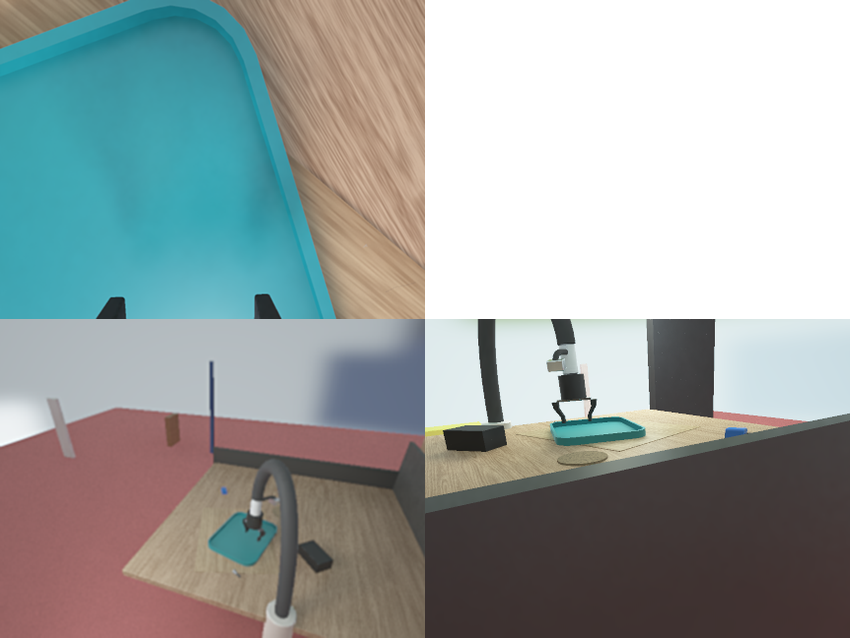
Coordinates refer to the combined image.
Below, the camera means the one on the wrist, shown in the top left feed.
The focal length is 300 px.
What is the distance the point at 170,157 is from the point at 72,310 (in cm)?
11.1

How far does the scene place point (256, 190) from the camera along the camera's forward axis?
164 millimetres

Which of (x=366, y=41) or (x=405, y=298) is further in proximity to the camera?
(x=405, y=298)

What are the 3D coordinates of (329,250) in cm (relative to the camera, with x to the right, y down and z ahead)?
(6.8, 5.3, 17.3)

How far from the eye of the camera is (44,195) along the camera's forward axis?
16.7 centimetres

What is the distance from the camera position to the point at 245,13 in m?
0.15

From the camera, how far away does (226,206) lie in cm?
16.6

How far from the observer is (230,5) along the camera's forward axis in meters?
0.15

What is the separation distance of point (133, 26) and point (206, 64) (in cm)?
4.1

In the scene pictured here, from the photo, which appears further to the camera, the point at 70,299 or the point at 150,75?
the point at 70,299

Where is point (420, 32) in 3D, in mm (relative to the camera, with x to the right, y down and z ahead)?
(107, -65, 154)

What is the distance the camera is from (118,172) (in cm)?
16.4

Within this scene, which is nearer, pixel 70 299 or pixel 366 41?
pixel 366 41

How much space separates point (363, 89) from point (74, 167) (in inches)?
6.36

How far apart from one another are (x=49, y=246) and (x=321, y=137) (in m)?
0.17

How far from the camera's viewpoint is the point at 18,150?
163mm

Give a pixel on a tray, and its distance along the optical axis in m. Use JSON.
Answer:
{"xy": [147, 172], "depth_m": 0.164}

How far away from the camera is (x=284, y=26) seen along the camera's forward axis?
154mm
